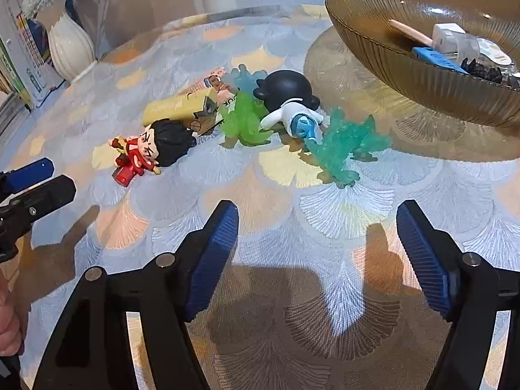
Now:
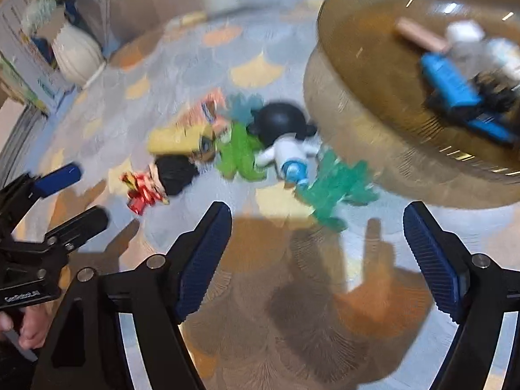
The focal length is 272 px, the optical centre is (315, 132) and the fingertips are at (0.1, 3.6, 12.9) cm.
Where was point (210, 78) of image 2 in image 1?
[211, 64]
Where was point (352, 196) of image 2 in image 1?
[362, 149]
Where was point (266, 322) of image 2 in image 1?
[272, 291]
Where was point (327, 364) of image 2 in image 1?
[351, 334]
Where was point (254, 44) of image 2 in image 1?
[254, 38]
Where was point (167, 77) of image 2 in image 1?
[165, 66]
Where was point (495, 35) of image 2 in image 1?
[476, 35]
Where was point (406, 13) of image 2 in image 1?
[396, 15]
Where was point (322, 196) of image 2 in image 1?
[331, 152]
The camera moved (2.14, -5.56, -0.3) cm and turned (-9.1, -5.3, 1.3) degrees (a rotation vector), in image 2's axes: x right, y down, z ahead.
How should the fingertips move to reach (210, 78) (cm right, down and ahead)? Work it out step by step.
Same point in image 1: (211, 64)
Lens distortion: small
Corrected for the turn = (211, 64) rotated by (9.1, 5.3, -1.3) degrees = (232, 21)
Parallax in y = 21 - 78 = -57 px
Pixels from centre = 21 - 132 = -111 px
Depth = (focal length * move down - pixels from centre * move ahead) / parallax = (272 * (-5.56) - (-111) * (-0.3)) / (-57) = (-1512.32 - 33.3) / (-57) = -1545.62 / (-57) = 27.1 cm
Right of the camera: about -11.2 cm
Down from the camera: about -5.8 cm
Offset = (right, down, depth) - fingertips = (-11.2, -5.8, 27.1) - (0.1, 3.6, 12.9) = (-11.3, -9.4, 14.2) cm
If I closed now, would that point be between the fingertips? no
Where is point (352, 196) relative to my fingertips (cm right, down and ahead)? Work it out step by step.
Same point in image 1: (362, 149)
Lens distortion: small
Corrected for the turn = (362, 149) rotated by (9.1, 5.3, -1.3) degrees = (389, 104)
Parallax in y = 104 - 196 = -92 px
Pixels from centre = 104 - 132 = -28 px
Depth = (focal length * move down - pixels from centre * move ahead) / parallax = (272 * (-5.56) - (-28) * (-0.3)) / (-92) = (-1512.32 - 8.4) / (-92) = -1520.72 / (-92) = 16.5 cm
Right of the camera = (x - centre x) * depth / focal length = (352 - 315) * 16.5 / 272 = 2.2 cm
Down from the camera = (y - centre y) * depth / focal length = (196 - 132) * 16.5 / 272 = 3.9 cm
Offset = (right, down, depth) - fingertips = (2.2, 3.9, 16.5) - (0.1, 3.6, 12.9) = (2.1, 0.3, 3.6) cm
If I closed now, would that point be between the fingertips? no
